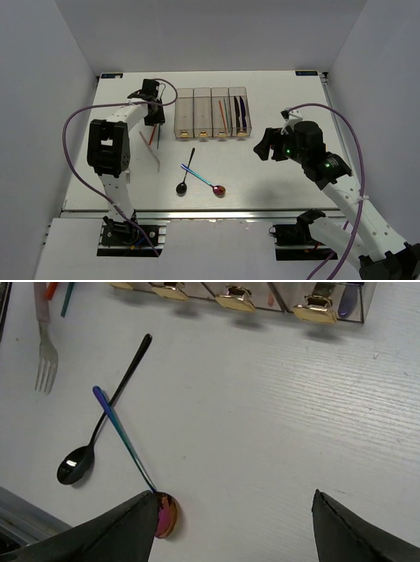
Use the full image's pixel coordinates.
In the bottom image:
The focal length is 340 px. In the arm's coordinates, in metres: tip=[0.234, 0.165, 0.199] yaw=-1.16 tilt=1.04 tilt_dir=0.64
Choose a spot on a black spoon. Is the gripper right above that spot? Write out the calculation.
Black spoon: at (77, 464)
Going straight down, the gripper lands at: (314, 499)
Offset right in the picture ≈ -0.281 m
Offset up in the picture ≈ 0.039 m
Picture right, in the arm's axes = (cos(yaw), sin(yaw)) = (cos(-1.16), sin(-1.16)) = (0.399, -0.917)
Picture up, in the arm's axes = (-sin(yaw), cos(yaw)) = (0.917, 0.399)
Move = offset right × picture right + offset up × picture up = -0.281 × (0.399, -0.917) + 0.039 × (0.917, 0.399) = (-0.076, 0.273) m
Target = tip + move = (0.234, 0.165) + (-0.076, 0.273) = (0.158, 0.438) m
Distance to move = √((-0.076)² + 0.273²) = 0.283 m
Lined up (within 0.02 m)? 0.283 ≥ 0.02, so no
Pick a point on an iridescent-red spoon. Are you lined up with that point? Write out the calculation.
Iridescent-red spoon: at (132, 452)
Going straight down, the gripper lands at: (314, 499)
Offset right in the picture ≈ -0.213 m
Offset up in the picture ≈ 0.054 m
Picture right, in the arm's axes = (cos(yaw), sin(yaw)) = (cos(-1.16), sin(-1.16)) = (0.399, -0.917)
Picture up, in the arm's axes = (-sin(yaw), cos(yaw)) = (0.917, 0.399)
Move = offset right × picture right + offset up × picture up = -0.213 × (0.399, -0.917) + 0.054 × (0.917, 0.399) = (-0.035, 0.217) m
Target = tip + move = (0.234, 0.165) + (-0.035, 0.217) = (0.199, 0.382) m
Distance to move = √((-0.035)² + 0.217²) = 0.220 m
Lined up (within 0.02 m)? 0.220 ≥ 0.02, so no
